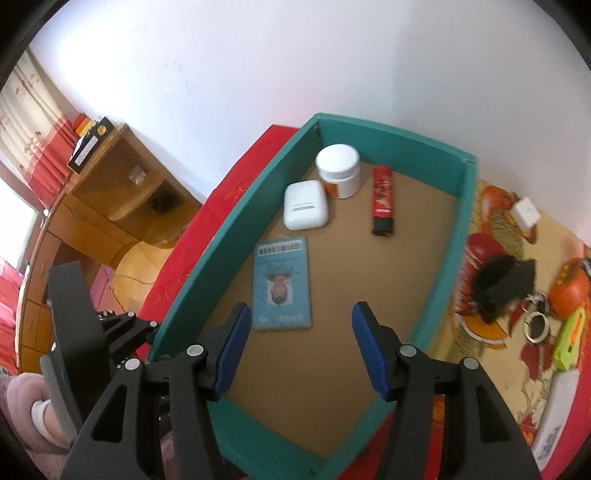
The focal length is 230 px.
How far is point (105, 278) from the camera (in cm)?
153.5
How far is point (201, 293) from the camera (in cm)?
19.2
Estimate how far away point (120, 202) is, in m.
1.032
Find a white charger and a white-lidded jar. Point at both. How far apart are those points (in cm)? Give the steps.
White charger: pixel (304, 200), depth ~ 21.7 cm
White-lidded jar: pixel (337, 162), depth ~ 20.0 cm
Difference in the image plane ~ 4.6 cm
Depth difference = 21.7 - 20.0 = 1.7 cm
Straight-line distance = sqrt(difference in the image plane**2 + depth difference**2) = sqrt(4.6**2 + 1.7**2) = 4.9 cm
